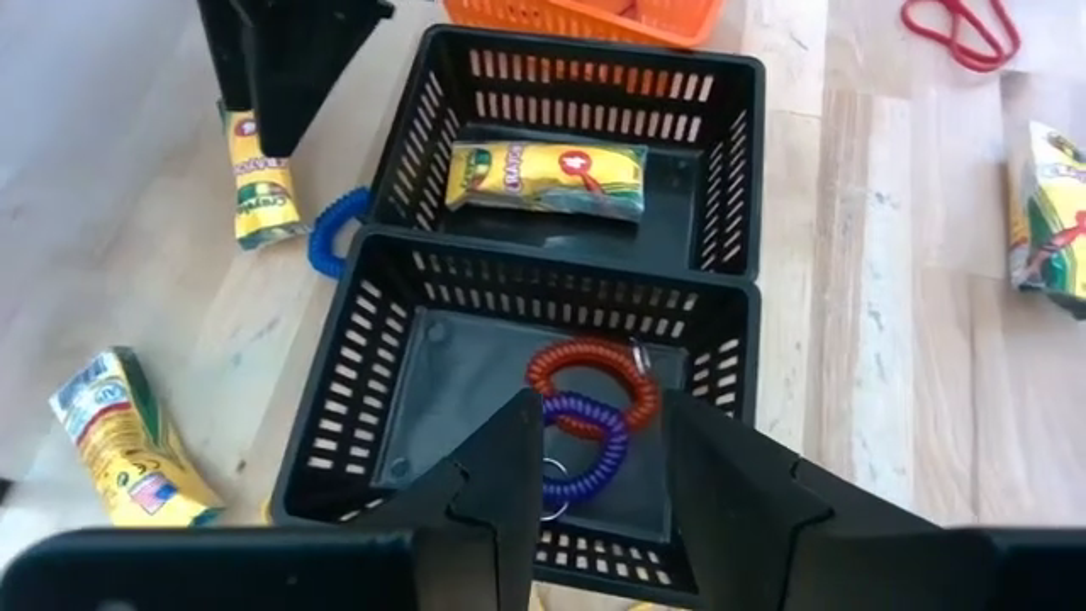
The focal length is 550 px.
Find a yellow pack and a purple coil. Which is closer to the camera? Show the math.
Yellow pack: pixel (547, 179), depth ≈ 25.6 cm
Purple coil: pixel (579, 455), depth ≈ 23.2 cm
Depths: 23.2 < 25.6
Closer: purple coil
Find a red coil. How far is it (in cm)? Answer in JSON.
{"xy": [589, 384], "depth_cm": 24.2}
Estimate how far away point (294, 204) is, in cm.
26.1
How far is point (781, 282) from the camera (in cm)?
26.2
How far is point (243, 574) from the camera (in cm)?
3.6
